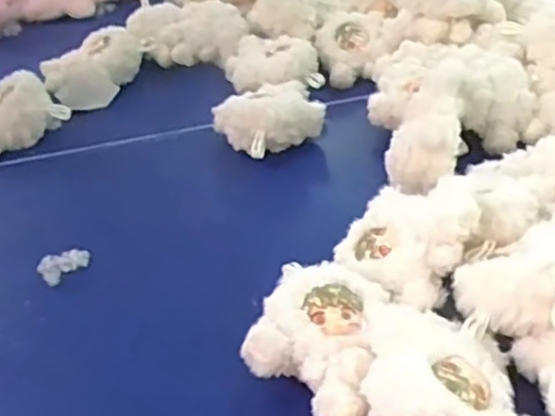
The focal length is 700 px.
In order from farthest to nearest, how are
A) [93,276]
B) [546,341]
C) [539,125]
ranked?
[539,125] > [93,276] > [546,341]

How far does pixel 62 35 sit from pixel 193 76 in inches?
12.69

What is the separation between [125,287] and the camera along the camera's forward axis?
2.247ft

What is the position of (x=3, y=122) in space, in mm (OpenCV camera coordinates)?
(-330, -103, 835)

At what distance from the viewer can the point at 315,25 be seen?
933 mm

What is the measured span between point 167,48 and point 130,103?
0.10 metres

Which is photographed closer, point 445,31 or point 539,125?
point 539,125

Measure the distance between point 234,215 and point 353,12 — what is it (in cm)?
36.0

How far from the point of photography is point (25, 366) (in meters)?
0.59

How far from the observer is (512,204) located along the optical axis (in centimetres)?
59.0

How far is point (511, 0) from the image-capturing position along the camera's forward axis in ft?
3.06

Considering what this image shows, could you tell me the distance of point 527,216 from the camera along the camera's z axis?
58.6cm

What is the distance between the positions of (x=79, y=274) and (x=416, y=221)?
32.6 centimetres

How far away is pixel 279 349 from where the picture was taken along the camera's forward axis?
1.660 feet

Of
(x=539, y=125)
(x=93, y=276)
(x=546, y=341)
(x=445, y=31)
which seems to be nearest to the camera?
(x=546, y=341)

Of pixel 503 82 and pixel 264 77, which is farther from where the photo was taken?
pixel 264 77

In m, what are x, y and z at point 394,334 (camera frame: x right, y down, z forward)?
(0.080, 0.087, 0.480)

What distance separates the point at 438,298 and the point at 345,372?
0.11 m

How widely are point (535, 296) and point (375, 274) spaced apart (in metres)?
0.12

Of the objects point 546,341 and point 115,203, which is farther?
point 115,203

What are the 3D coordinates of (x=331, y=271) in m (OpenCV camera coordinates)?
(0.042, 0.049, 0.546)

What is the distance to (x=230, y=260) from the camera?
0.74 meters

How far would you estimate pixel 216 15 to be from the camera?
3.153 ft
